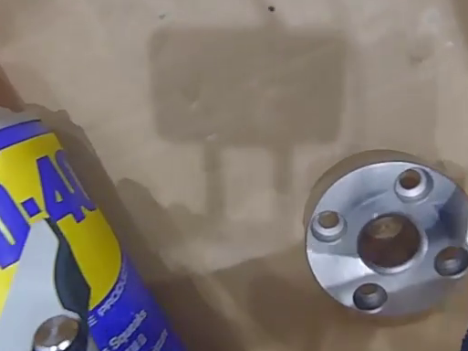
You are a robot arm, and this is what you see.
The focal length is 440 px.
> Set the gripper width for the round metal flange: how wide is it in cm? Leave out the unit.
5.6
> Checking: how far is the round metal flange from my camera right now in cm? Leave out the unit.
14.9
